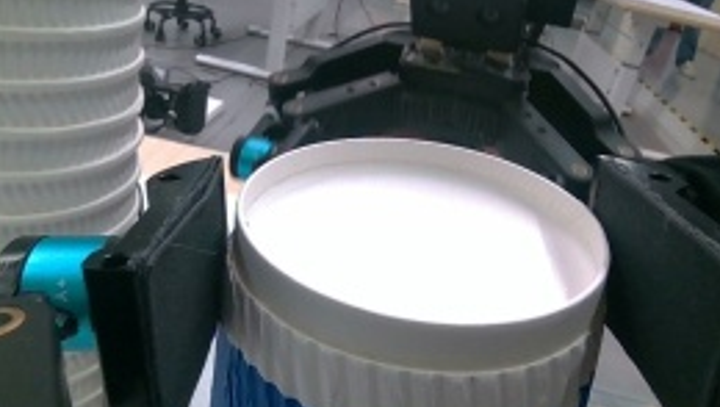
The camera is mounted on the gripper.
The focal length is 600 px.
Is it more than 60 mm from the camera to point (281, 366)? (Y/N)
Y.
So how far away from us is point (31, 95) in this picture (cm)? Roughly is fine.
That's 17 cm.
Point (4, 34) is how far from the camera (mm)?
I'd estimate 161 mm.
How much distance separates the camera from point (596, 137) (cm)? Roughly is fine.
That's 20 cm.
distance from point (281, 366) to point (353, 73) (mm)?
Estimated: 169 mm.
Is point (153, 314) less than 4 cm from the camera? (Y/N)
N.
